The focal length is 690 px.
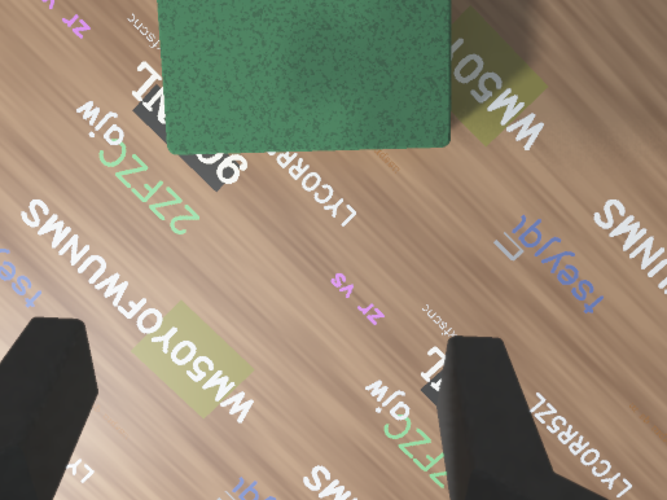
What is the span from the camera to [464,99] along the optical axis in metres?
0.272

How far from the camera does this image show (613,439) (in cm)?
29.9

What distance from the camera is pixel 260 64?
0.784 ft

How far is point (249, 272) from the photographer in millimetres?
290

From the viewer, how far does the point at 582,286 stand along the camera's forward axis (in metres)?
0.285

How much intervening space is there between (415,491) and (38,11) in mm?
258

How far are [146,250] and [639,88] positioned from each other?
20.9 centimetres

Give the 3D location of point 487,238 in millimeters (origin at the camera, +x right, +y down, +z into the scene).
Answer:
(63, -5, 283)

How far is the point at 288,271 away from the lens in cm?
29.0

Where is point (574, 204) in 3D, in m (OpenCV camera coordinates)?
(0.097, -0.019, 0.279)

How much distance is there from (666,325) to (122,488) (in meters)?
0.248

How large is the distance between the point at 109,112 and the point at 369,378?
0.514 ft

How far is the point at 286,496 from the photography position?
311mm

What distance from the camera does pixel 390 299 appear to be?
11.43 inches

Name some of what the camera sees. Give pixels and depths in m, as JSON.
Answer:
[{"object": "sponge", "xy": [306, 52], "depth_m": 0.238}]
